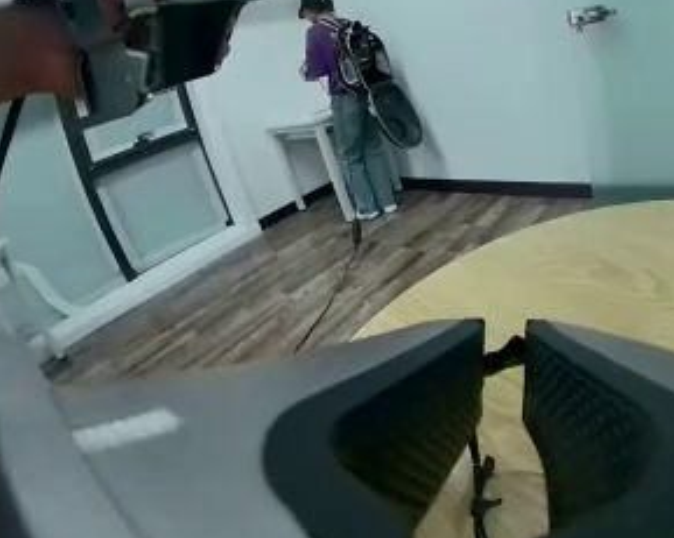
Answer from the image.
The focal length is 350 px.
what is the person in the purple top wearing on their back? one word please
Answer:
backpack
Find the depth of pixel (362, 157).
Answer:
Around 229 cm.
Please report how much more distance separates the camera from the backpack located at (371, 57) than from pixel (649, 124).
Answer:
Around 92 cm, I think.
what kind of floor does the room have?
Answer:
brown wood-look planks
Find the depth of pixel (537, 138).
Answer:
Looks like 157 cm.
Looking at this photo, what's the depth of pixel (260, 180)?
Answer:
Depth: 305 cm.
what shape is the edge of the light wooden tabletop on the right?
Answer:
it has a rounded, curved edge.
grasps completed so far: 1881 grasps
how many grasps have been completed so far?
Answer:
1881 grasps have been completed so far.
